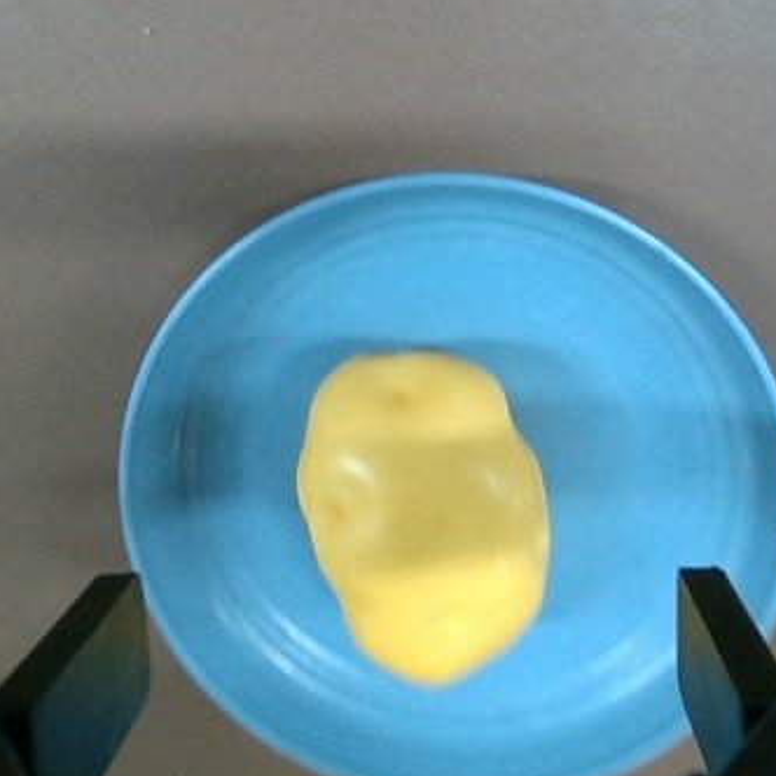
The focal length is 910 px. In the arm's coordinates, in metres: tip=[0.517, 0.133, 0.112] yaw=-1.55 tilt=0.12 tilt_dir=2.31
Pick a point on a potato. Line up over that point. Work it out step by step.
Potato: pixel (424, 508)
Going straight down, the gripper lands at: (449, 457)
Offset right in the picture ~ -0.006 m
Offset up in the picture ~ -0.012 m
Picture right, in the arm's axes = (cos(yaw), sin(yaw)) = (cos(-1.55), sin(-1.55)) = (0.021, -1.000)
Picture up, in the arm's axes = (-sin(yaw), cos(yaw)) = (1.000, 0.021)
Move = offset right * picture right + offset up * picture up = -0.006 * (0.021, -1.000) + (-0.012) * (1.000, 0.021) = (-0.012, 0.006) m
Goal = tip + move = (0.517, 0.133) + (-0.012, 0.006) = (0.505, 0.139) m
Distance to move = sqrt((-0.012)**2 + 0.006**2) = 0.013 m
Lined up to begin with (within 0.02 m)? 0.013 < 0.02, so yes
